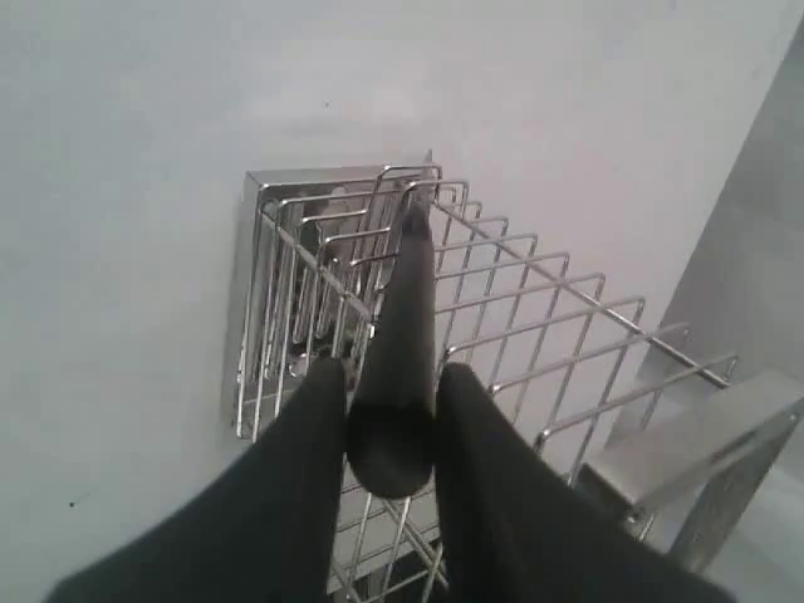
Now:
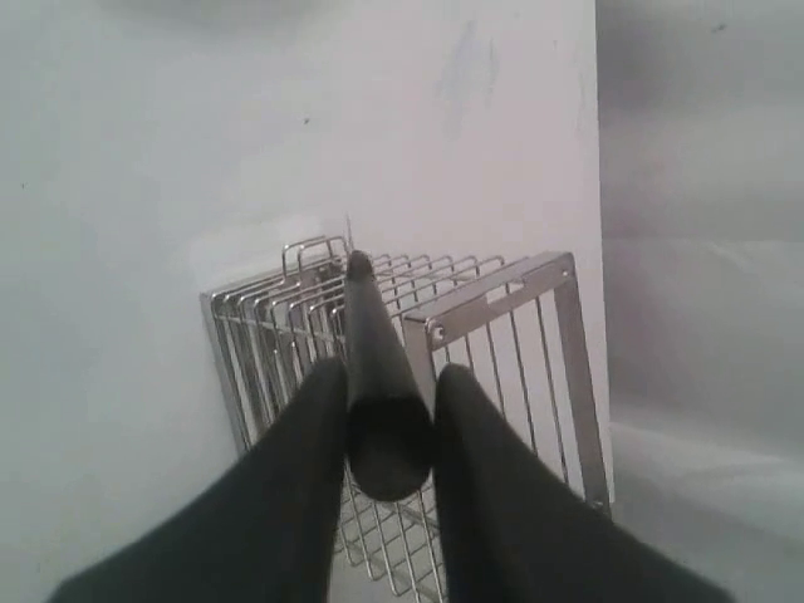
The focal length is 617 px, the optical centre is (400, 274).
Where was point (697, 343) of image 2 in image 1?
[771, 339]
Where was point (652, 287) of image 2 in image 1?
[750, 262]
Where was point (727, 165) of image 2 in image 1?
out of view
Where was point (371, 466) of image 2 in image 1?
on the gripper
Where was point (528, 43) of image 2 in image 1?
out of view
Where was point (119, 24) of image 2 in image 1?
out of view
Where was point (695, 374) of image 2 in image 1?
[750, 367]
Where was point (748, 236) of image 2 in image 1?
out of view
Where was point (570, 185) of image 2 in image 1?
[725, 127]
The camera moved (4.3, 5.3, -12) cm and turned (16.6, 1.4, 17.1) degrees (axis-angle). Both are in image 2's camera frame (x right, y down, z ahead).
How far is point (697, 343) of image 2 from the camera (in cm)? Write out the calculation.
In image 1: (771, 339)
Lens distortion: small
With the camera's turn undone = (771, 339) rotated by (-16.6, -1.4, -17.1) degrees = (798, 407)
Shift in x = 798 - 697 = 101 px
Pixels from centre = 798 - 400 = 398 px
Depth = (focal length × move right - pixels from centre × move ahead) / shift = (617 × 4.3 - 398 × (-12)) / 101 = (2653.1 - (-4776)) / 101 = 7429.1 / 101 = 73.6 cm
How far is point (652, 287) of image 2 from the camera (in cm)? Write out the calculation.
In image 1: (750, 262)
Lens distortion: small
With the camera's turn undone = (750, 262) rotated by (-16.6, -1.4, -17.1) degrees = (742, 339)
Shift in x = 742 - 652 = 90 px
Pixels from centre = 742 - 400 = 342 px
Depth = (focal length × move right - pixels from centre × move ahead) / shift = (617 × 4.3 - 342 × (-12)) / 90 = (2653.1 - (-4104)) / 90 = 6757.1 / 90 = 75.1 cm
